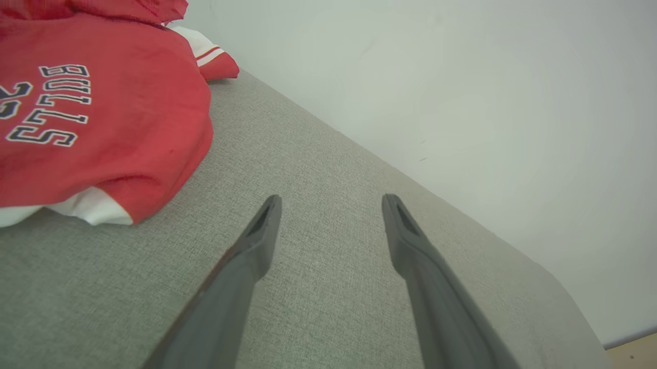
more distant: the surface at <63, 329> or the surface at <547, 72>: the surface at <547, 72>
estimated depth of the surface at <389, 183>: 16.1 inches
the surface at <182, 102> vs the surface at <540, 324> farther: the surface at <540, 324>
Euclidean distance the surface at <257, 37> to the surface at <389, 183>: 18.2 inches
the surface at <290, 292> camera depth: 7.6 inches
